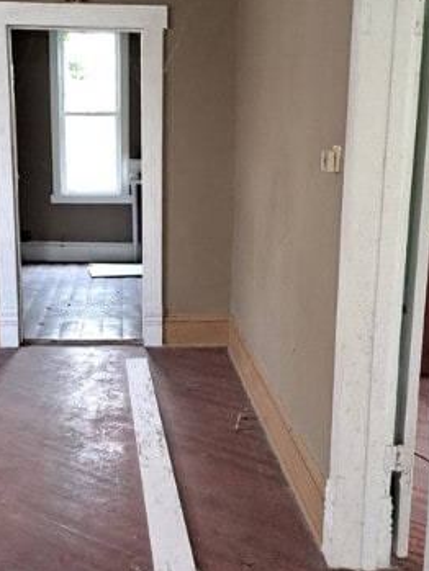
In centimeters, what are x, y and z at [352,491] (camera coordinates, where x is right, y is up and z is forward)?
(50, -75, 307)

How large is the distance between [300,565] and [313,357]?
0.83 m

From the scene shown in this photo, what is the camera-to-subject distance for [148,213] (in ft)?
20.2

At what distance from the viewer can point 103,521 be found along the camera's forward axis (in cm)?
347

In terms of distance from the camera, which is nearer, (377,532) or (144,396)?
(377,532)

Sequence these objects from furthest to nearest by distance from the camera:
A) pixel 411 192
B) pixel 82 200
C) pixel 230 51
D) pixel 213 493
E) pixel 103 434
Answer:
pixel 82 200
pixel 230 51
pixel 103 434
pixel 213 493
pixel 411 192

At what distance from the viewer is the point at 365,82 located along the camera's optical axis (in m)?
2.84

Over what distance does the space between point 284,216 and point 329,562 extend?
1718 millimetres

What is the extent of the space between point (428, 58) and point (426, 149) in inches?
11.6

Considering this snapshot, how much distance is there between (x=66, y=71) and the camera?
32.3 ft

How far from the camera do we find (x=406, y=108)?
9.33ft

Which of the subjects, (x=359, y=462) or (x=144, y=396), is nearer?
(x=359, y=462)

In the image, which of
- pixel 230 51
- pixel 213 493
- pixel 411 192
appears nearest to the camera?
pixel 411 192

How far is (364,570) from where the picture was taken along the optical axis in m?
3.12

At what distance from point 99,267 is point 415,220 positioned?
674 cm

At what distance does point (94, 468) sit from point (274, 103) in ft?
6.74

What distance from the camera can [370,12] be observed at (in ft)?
9.22

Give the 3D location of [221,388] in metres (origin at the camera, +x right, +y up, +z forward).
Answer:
(0.04, -0.65, 5.32)

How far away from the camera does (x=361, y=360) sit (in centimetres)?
297

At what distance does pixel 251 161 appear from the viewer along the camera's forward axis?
5.31 meters

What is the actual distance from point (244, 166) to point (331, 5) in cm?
237

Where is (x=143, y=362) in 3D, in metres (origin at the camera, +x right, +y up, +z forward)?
(-0.49, -0.53, 5.86)
